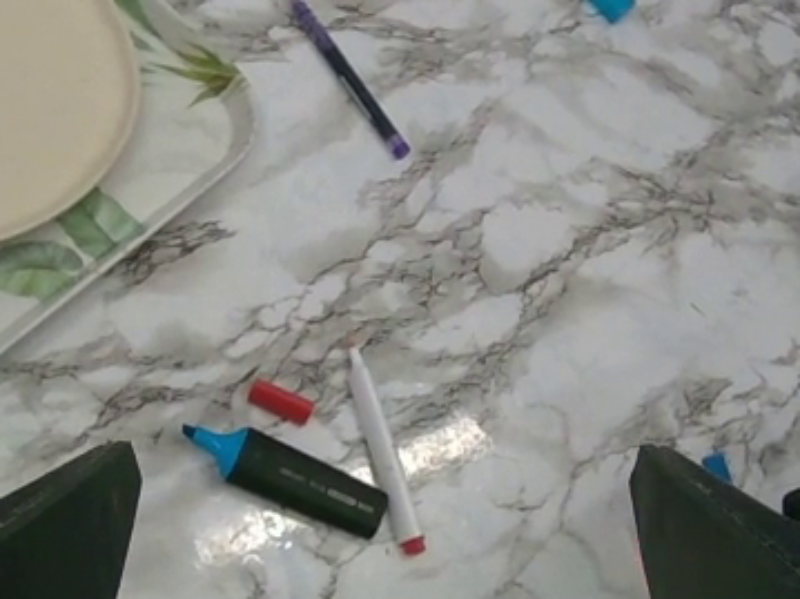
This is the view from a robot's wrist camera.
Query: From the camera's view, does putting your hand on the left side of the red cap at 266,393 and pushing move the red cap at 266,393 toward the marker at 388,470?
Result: Yes.
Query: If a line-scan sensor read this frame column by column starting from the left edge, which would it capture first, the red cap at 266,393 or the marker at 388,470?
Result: The red cap.
